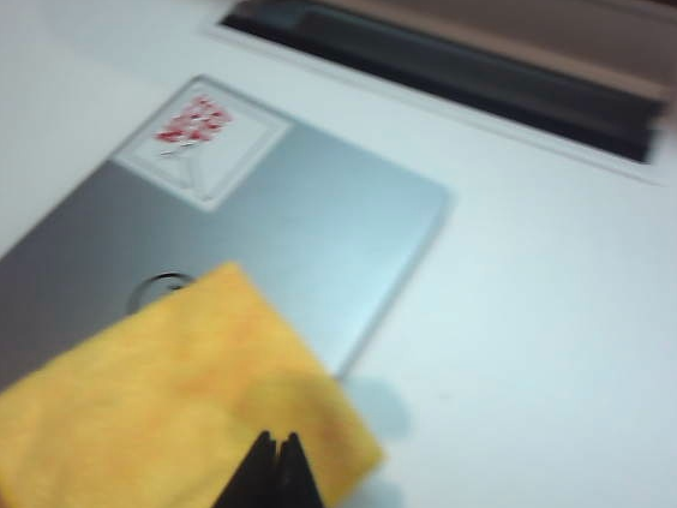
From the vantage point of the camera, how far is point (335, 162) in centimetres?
37.0

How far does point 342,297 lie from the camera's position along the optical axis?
322 millimetres

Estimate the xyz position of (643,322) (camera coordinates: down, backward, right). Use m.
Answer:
(0.041, -0.331, 0.182)

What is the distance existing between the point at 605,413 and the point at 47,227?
355mm

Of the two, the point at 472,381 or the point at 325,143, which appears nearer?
the point at 472,381

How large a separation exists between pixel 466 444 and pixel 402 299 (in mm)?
91

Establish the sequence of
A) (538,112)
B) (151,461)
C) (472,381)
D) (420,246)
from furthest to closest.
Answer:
(538,112) > (420,246) > (472,381) > (151,461)

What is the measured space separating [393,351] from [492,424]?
67mm

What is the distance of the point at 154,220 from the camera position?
353 mm

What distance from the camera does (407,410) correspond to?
311 millimetres

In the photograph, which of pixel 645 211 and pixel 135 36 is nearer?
pixel 645 211

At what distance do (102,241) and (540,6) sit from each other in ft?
1.202

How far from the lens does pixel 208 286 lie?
0.304 m

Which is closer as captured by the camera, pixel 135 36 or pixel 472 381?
pixel 472 381

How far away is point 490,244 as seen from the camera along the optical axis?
36.0 cm

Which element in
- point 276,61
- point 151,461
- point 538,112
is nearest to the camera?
point 151,461

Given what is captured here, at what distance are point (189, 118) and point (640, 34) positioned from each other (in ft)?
1.115

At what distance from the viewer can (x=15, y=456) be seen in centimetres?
25.2

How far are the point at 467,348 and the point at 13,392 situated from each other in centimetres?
24.3

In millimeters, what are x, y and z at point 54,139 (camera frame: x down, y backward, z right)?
(-87, -416, -217)

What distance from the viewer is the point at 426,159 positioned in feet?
1.300

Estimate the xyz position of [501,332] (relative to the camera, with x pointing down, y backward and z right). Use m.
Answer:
(0.047, -0.331, 0.098)

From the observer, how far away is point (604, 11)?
0.406m
